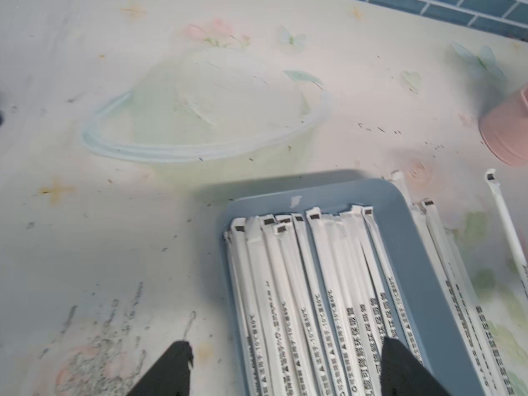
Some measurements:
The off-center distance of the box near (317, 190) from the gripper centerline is 3.0 cm right.
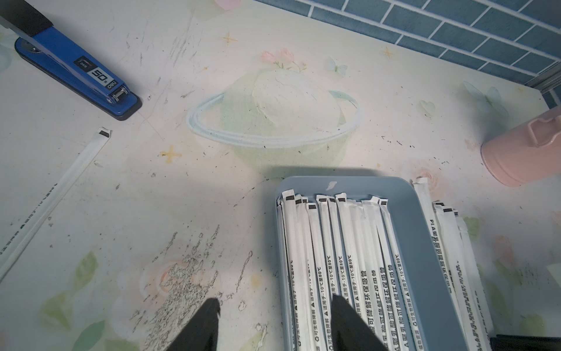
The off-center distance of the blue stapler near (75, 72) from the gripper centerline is 20.8 cm left.
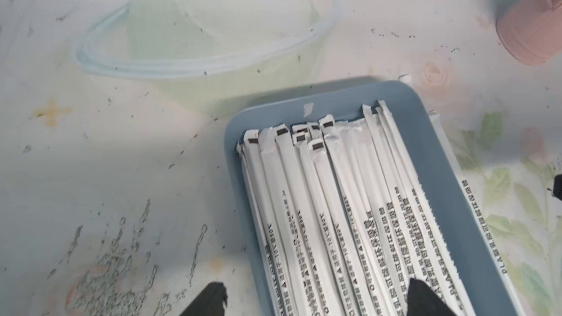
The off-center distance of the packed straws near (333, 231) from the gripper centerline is 1.6 cm right.
